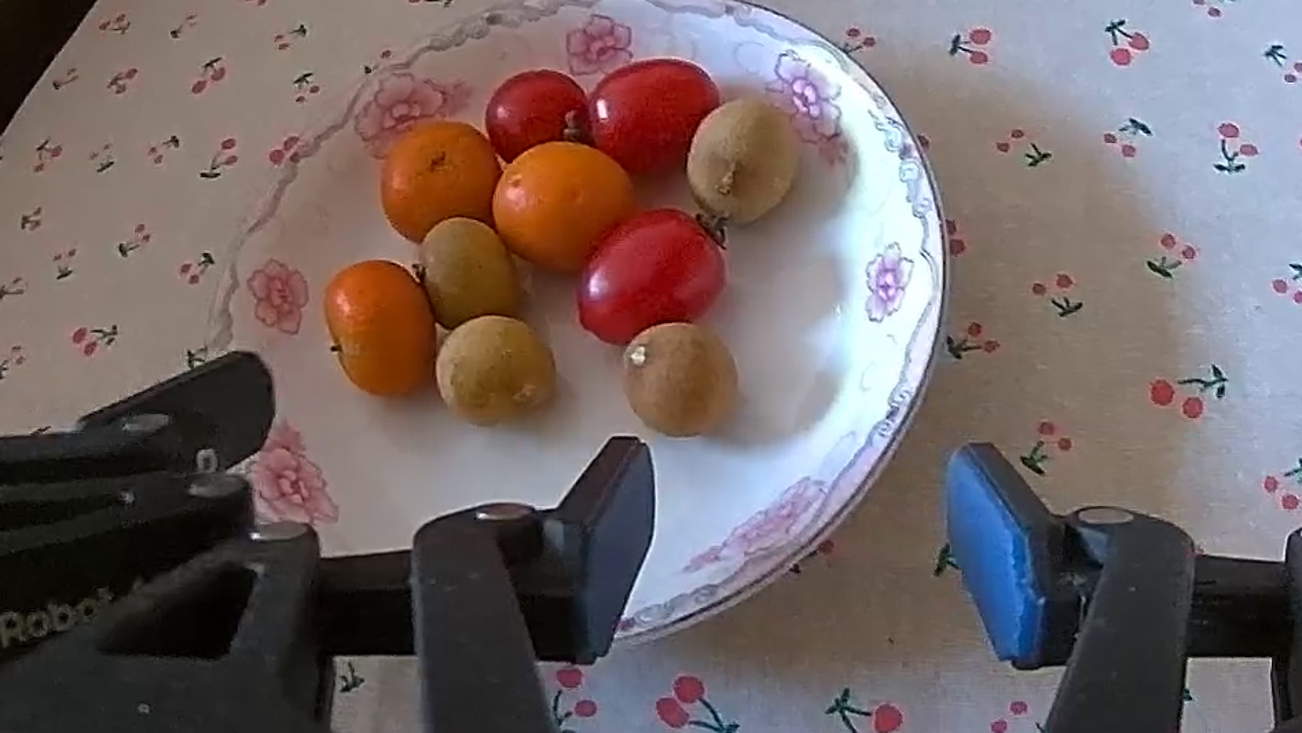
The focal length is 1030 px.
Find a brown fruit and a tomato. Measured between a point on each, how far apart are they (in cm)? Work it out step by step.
Brown fruit: at (677, 373), depth ≈ 22.3 cm
Tomato: at (653, 272), depth ≈ 23.6 cm
Difference in the image plane ≈ 2.3 cm
Depth difference = 23.6 - 22.3 = 1.3 cm
Straight-line distance = √(difference in the image plane² + depth difference²) = √(2.3² + 1.3²) = 2.6 cm
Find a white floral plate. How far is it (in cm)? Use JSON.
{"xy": [829, 311], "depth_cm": 24.4}
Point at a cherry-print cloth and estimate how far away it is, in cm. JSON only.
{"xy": [1287, 193], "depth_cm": 25.7}
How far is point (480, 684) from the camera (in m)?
0.066
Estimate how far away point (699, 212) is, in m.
0.261
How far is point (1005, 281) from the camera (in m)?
0.256
